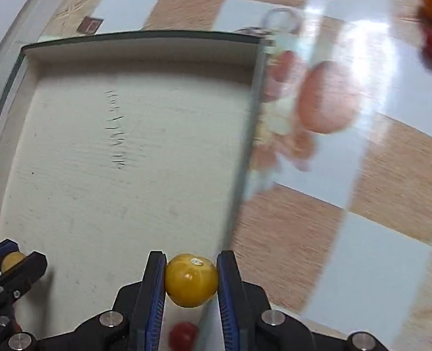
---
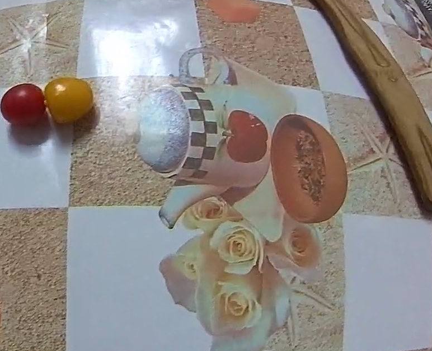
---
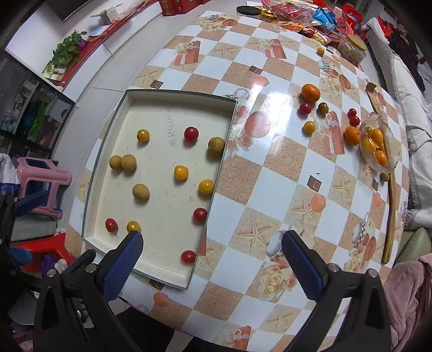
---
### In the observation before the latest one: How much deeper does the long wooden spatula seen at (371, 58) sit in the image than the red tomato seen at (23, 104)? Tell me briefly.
About 4.9 centimetres further away.

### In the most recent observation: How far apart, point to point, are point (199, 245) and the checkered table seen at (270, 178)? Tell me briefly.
Somewhere around 14.5 centimetres.

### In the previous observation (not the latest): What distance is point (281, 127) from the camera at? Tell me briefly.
16.6 centimetres, roughly.

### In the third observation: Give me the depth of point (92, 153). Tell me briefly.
Around 27.1 centimetres.

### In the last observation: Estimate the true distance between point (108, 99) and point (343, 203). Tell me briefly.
approx 142.8 centimetres

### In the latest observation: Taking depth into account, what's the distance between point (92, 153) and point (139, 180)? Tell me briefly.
roughly 13.8 centimetres

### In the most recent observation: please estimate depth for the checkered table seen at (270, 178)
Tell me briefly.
I'd estimate 24.3 centimetres.

